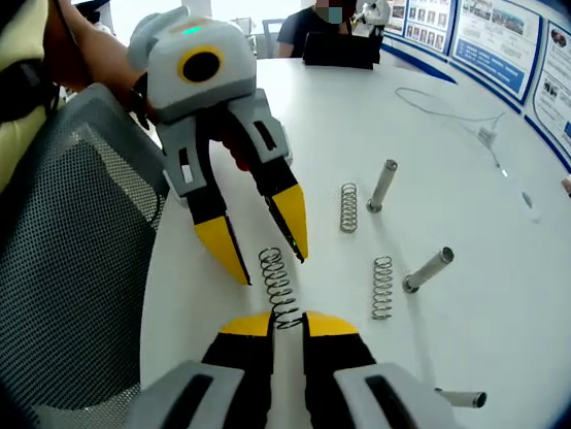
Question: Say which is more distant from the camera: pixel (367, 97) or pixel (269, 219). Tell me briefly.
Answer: It would be pixel (367, 97).

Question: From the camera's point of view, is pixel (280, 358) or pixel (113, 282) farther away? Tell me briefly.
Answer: Pixel (113, 282).

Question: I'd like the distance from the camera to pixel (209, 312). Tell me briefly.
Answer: About 148 mm from the camera.

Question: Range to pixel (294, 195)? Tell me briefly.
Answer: Estimated at 138 mm.

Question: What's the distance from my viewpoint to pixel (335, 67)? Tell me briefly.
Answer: Estimated at 538 mm.

